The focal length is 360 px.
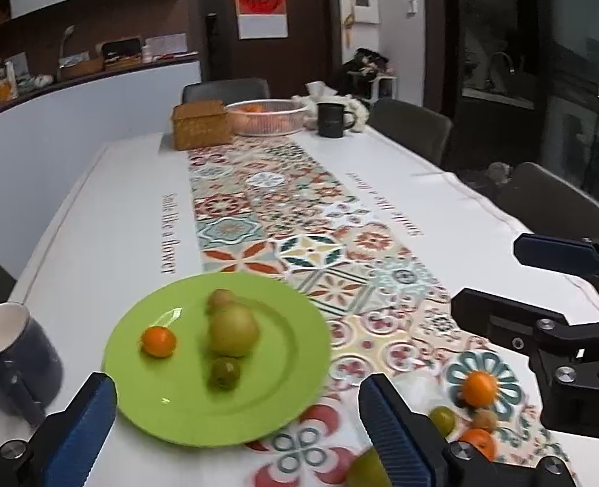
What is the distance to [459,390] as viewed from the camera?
0.989ft

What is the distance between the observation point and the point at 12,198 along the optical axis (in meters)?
1.095

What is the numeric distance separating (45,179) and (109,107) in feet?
1.784

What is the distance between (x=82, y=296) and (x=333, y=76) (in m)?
2.350

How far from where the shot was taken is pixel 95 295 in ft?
1.326

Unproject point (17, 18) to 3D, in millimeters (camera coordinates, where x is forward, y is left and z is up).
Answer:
(1305, 1550, 1426)

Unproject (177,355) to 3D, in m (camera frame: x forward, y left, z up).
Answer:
(0.323, 0.118, -0.109)

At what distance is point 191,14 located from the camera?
71.10 inches

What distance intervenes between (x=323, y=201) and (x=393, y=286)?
0.253 meters

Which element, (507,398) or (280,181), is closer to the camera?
(507,398)

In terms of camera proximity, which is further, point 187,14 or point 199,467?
point 187,14

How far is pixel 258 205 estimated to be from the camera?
24.42 inches

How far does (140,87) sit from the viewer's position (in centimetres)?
169.3

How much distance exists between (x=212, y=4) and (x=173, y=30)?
0.379 meters

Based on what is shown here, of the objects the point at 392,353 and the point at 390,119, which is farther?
the point at 390,119

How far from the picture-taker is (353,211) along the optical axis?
60.6cm

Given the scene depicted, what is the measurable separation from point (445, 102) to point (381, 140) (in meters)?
1.234

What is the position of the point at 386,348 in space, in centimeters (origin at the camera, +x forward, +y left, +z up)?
(34.9, -9.1, -10.4)

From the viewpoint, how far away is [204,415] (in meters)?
0.266

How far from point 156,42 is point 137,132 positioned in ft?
1.966

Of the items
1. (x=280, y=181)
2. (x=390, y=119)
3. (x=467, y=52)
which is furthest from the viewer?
(x=467, y=52)

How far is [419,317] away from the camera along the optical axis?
38.8cm

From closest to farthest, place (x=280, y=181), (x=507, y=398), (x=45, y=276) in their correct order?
(x=507, y=398)
(x=45, y=276)
(x=280, y=181)
